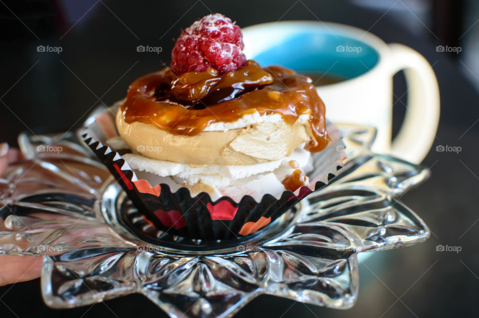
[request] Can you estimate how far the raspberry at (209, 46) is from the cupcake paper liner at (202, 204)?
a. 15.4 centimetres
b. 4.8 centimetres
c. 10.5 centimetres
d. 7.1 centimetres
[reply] b.
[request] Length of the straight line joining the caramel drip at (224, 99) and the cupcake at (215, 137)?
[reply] 1.3 centimetres
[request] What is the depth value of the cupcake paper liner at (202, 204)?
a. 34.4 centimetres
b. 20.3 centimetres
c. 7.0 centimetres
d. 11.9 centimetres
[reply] b.
